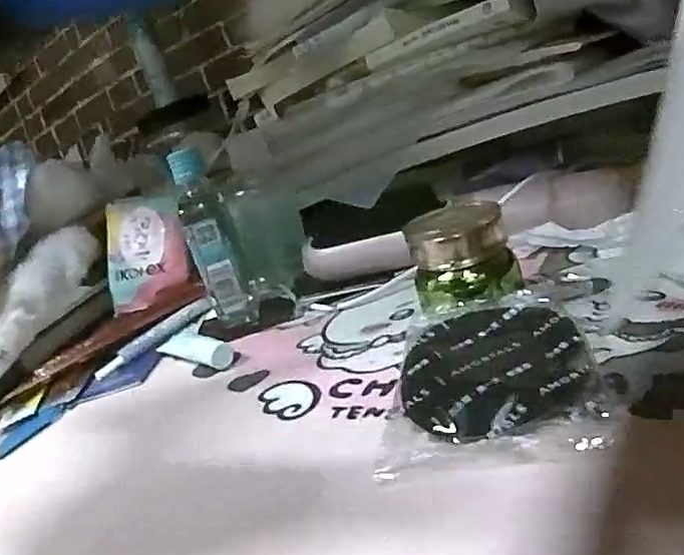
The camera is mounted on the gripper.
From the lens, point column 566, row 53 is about 33.0 cm away.
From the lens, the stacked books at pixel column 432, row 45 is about 40.2 cm away.
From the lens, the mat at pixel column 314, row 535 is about 17.1 cm away.
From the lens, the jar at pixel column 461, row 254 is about 25.1 cm away.
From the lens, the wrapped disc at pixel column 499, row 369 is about 18.9 cm away.
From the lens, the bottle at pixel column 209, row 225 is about 35.4 cm away.
